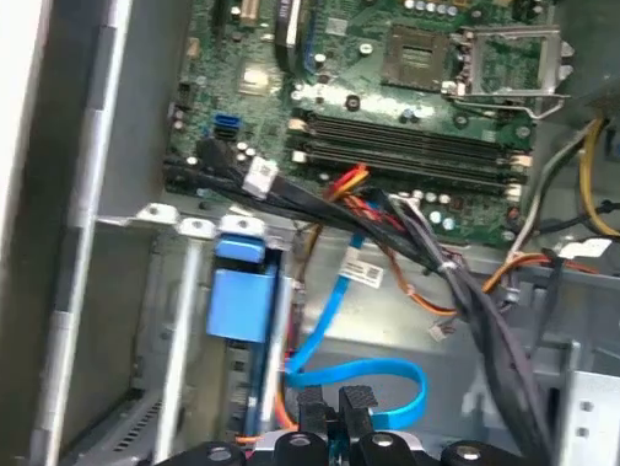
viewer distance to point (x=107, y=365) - 11.1 inches
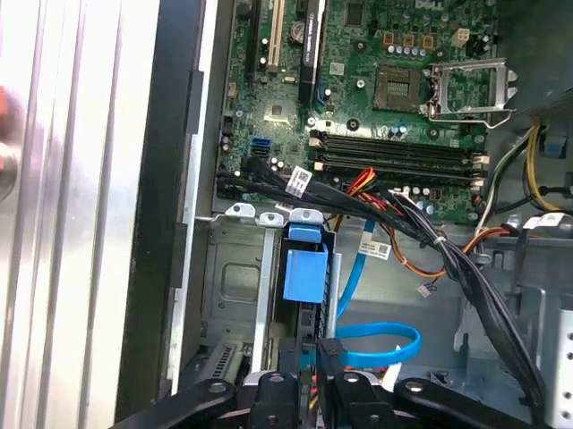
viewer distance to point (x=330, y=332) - 7.6 inches
